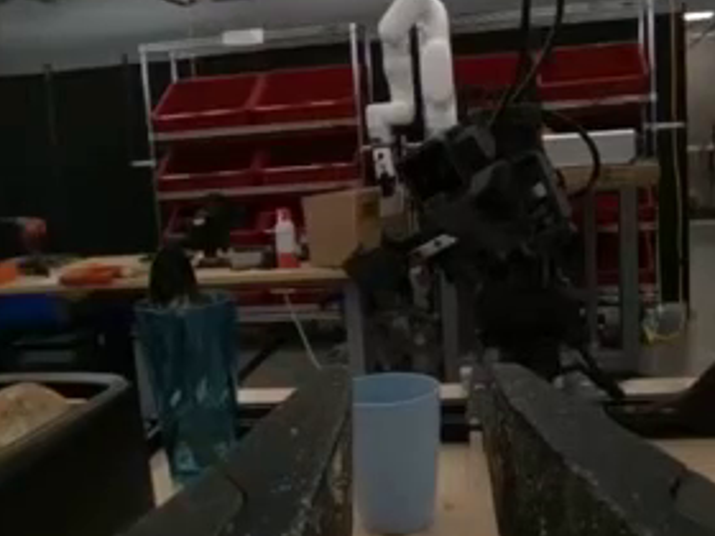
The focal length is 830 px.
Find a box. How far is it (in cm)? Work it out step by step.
Pixel: (343, 210)
Endpoints: (340, 192), (340, 266)
Apparent size = 266 - 192 = 74 px
Physical size ≈ 23.2 cm
Depth = focal length * physical size / apparent size = 830 * 23.2 / 74 = 260.2 cm
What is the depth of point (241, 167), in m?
3.554
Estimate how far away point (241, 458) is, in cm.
7.8
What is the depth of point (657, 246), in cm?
331.1
